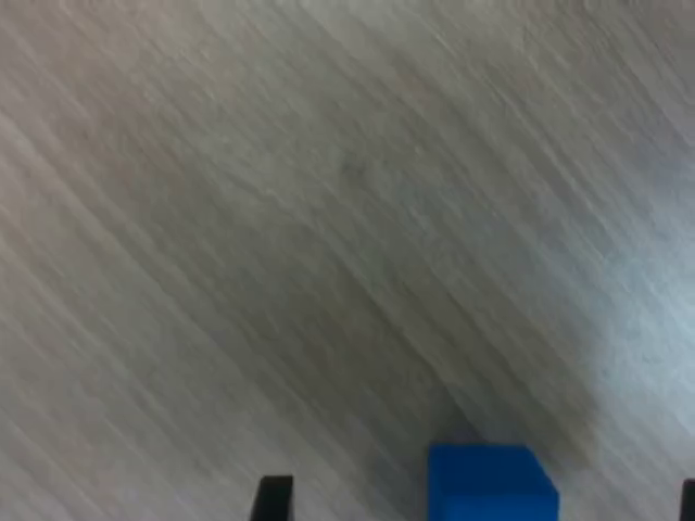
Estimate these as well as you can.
Range to the blue cube seen at [492, 484]? Use centimeters. Tell me briefly.
Answer: The depth of the blue cube seen at [492, 484] is 15.2cm.
I'd like the distance from the camera to the surface at [33, 41]. Use centimeters. Tell me briefly.
Answer: Relative to the camera, the surface at [33, 41] sits at a depth of 15.5cm.
I want to know how far the surface at [419, 380] is from the camera. Use centimeters. Tell me briefly.
Answer: The camera sees the surface at [419, 380] at a depth of 16.9cm.
